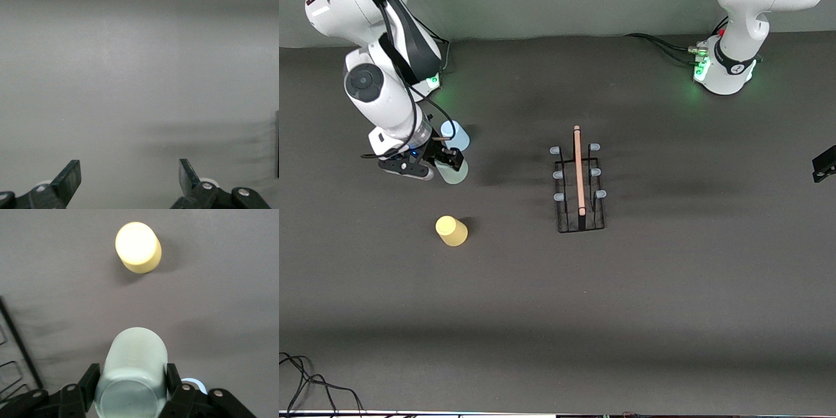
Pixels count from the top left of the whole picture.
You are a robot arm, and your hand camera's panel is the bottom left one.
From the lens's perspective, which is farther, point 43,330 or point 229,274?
point 43,330

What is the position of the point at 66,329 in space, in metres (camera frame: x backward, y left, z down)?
(-0.352, 0.156, 0.033)

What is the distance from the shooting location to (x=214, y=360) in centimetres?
34.8

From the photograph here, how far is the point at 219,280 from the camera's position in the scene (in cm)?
31.4

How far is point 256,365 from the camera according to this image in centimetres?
34.5

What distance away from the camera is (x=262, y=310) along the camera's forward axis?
321mm

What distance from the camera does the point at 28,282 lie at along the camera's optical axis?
0.336m

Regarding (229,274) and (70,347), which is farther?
(70,347)

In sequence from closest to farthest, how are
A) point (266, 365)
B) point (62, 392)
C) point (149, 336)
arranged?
1. point (62, 392)
2. point (149, 336)
3. point (266, 365)

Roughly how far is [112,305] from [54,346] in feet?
0.520

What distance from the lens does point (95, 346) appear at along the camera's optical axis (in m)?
0.356

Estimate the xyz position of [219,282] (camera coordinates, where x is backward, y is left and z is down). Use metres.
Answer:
(-0.315, -0.148, -0.061)

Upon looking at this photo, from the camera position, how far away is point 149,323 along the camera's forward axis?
1.113 feet

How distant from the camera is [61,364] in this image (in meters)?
0.370

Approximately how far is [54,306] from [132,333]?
0.234 m

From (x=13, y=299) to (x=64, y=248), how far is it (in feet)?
0.507

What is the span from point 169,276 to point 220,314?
12.5 centimetres
